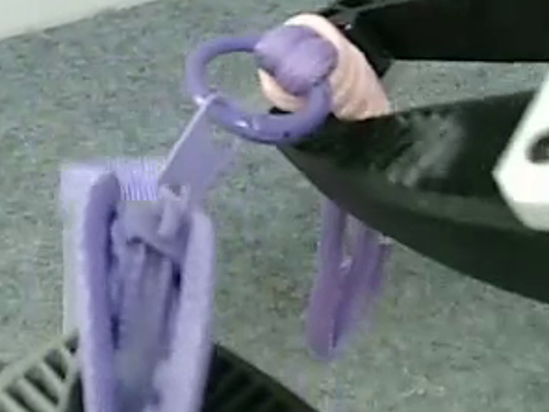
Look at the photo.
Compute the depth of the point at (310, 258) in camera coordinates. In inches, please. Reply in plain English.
16.5 in or so.
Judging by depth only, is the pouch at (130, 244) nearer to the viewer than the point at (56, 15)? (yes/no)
Yes.
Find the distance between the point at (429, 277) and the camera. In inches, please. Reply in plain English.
16.6 in or so.
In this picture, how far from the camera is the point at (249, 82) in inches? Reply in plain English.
Roughly 19.8 in from the viewpoint.
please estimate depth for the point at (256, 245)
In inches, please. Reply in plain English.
16.6 in.
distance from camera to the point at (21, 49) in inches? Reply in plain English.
Approximately 19.8 in.
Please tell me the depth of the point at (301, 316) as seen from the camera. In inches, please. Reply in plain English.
Looks like 15.6 in.
